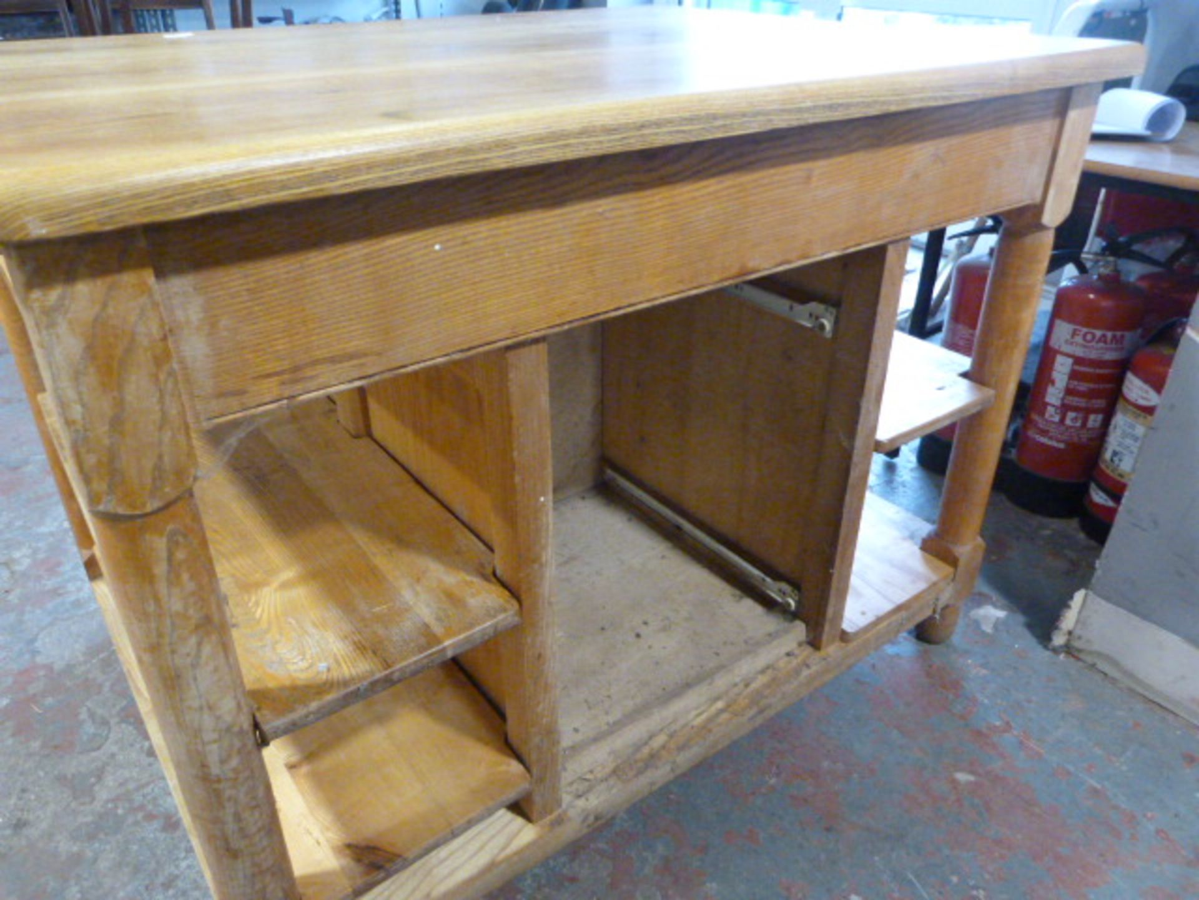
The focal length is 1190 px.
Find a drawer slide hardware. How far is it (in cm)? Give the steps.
Pixel: (709, 544)
Edge pixels: (603, 472), (797, 606)
Size in pixels = √((797 − 603)² + (606 − 472)²) = 236 px
Actual size ≈ 33.9 cm
Depth = focal length × actual size / size in pixels = 1190 × 33.9 / 236 = 170.9 cm
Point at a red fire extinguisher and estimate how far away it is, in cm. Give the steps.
Pixel: (1076, 389)
Edge pixels: (1037, 511), (1111, 259)
Size in pixels = √((1111 − 1037)² + (511 − 259)²) = 263 px
Actual size ≈ 45.0 cm
Depth = focal length × actual size / size in pixels = 1190 × 45.0 / 263 = 203.6 cm
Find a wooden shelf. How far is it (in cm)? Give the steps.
Pixel: (337, 567)
Edge pixels: (225, 427), (421, 670)
Size in pixels = √((421 − 225)² + (670 − 427)²) = 312 px
Actual size ≈ 32.0 cm
Depth = focal length × actual size / size in pixels = 1190 × 32.0 / 312 = 122.1 cm
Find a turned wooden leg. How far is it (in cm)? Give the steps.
Pixel: (991, 421)
Edge pixels: (938, 641), (1028, 224)
Size in pixels = √((1028 − 938)² + (641 − 224)²) = 427 px
Actual size ≈ 57.3 cm
Depth = focal length × actual size / size in pixels = 1190 × 57.3 / 427 = 159.7 cm
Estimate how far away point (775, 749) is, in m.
1.662
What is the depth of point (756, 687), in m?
1.517
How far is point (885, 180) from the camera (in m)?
1.246
